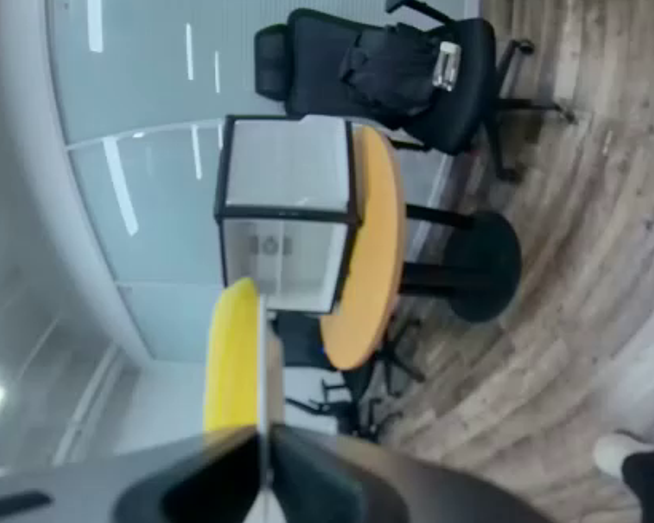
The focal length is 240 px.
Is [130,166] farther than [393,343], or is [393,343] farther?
[393,343]

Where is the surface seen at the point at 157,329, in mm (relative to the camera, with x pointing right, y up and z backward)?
(-1546, -585, -1778)

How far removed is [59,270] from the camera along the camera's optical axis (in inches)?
50.26

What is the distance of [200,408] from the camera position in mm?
1800

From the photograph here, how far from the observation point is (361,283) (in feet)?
2.483

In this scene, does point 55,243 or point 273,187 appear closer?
point 273,187

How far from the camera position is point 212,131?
112.1 cm

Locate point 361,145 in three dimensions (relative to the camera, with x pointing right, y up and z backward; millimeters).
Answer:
(123, 384, -811)

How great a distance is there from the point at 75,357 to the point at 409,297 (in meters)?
3.504

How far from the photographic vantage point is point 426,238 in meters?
1.596

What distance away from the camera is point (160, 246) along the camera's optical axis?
1.390m

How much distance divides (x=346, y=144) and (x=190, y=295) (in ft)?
5.022

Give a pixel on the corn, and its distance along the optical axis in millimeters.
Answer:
[232, 362], 120 millimeters

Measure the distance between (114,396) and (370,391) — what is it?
2759 millimetres

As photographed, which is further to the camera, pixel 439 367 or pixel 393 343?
pixel 393 343

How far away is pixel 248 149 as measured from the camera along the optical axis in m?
0.736

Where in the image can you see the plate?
(270, 370)

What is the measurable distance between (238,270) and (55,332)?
2.594 m

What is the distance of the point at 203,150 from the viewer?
115.9 cm
